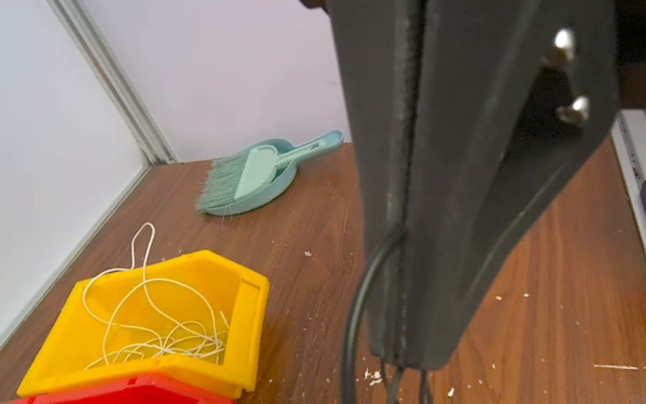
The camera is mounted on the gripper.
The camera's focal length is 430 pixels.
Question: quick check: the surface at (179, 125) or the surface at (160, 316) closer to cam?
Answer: the surface at (160, 316)

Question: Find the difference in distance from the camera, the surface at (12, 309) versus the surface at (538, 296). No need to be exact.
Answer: approx. 255 millimetres

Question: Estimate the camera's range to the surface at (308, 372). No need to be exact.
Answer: approx. 371 millimetres

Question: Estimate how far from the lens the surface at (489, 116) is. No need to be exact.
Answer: approx. 71 millimetres

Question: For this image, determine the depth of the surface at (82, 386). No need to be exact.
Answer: approx. 348 millimetres

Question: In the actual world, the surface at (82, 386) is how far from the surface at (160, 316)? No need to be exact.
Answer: approx. 117 millimetres

